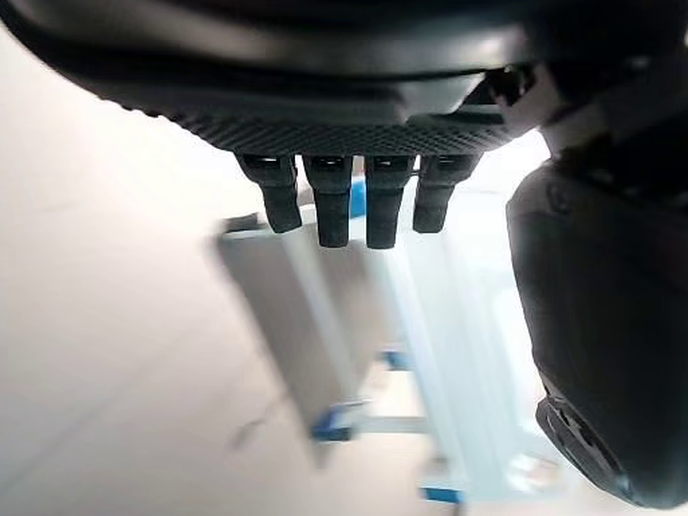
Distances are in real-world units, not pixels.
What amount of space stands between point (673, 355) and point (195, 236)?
3.551 feet

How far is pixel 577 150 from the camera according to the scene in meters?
0.051

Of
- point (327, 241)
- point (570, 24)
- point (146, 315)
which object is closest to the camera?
point (570, 24)

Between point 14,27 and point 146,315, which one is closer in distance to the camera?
point 14,27

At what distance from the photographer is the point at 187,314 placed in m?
0.969

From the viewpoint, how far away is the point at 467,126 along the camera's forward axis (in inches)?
2.62

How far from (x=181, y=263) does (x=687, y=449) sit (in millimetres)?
1032

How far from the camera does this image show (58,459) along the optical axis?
67.4cm

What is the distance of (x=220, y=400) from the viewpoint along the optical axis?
3.313 ft

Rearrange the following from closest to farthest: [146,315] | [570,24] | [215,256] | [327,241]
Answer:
[570,24] → [327,241] → [146,315] → [215,256]

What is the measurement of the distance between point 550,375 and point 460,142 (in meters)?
0.044

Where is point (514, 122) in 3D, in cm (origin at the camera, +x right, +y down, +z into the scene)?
(2.2, -1.7, 5.2)

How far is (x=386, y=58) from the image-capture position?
4.6 cm

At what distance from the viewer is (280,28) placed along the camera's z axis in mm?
44

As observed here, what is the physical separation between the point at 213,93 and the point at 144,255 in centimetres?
94.1

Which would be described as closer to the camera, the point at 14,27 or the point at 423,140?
the point at 14,27

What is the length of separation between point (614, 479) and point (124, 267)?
0.933 meters

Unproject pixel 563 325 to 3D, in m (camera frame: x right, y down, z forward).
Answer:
(0.033, 0.010, 0.058)

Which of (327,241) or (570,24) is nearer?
(570,24)

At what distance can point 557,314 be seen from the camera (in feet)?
0.190

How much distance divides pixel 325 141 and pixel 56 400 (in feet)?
2.692

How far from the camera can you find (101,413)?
2.457 feet

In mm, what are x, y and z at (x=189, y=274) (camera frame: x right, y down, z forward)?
(-369, 41, 1004)
